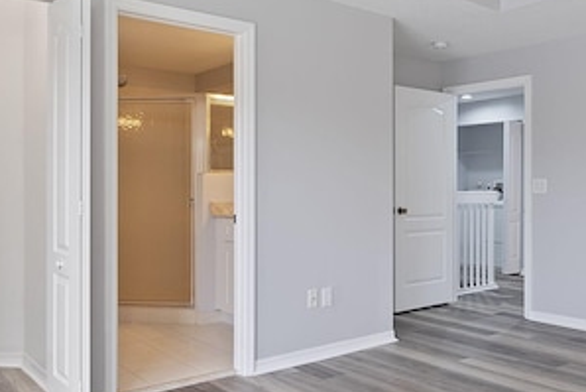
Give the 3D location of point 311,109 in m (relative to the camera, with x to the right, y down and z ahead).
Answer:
(0.13, -0.58, 3.99)

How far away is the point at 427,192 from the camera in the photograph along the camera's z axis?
5686mm

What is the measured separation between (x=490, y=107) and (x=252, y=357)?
6155 mm

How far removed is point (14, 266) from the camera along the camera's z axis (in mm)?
3943

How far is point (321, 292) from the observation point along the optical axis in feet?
13.3

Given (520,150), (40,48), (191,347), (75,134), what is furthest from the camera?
(520,150)

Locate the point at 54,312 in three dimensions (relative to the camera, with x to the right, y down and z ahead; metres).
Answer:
(-1.22, 0.60, 3.06)

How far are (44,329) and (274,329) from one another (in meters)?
1.39

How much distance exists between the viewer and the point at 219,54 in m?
5.04

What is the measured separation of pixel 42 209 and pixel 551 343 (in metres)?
3.66

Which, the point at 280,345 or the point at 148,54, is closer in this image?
the point at 280,345

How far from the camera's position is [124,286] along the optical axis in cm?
539

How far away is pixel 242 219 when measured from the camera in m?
3.67

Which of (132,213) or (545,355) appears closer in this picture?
(545,355)

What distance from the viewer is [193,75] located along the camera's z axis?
235 inches

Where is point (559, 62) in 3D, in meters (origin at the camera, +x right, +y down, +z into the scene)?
(2.25, -1.13, 4.96)

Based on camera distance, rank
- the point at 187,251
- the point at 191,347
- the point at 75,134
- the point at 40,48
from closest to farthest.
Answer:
the point at 75,134 → the point at 40,48 → the point at 191,347 → the point at 187,251

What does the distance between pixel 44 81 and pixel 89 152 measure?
968 millimetres

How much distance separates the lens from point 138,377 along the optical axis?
3640 mm

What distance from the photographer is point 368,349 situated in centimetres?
426

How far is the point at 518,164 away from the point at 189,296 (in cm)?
527

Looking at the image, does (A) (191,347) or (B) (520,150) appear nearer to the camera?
(A) (191,347)

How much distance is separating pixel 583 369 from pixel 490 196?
3818 millimetres
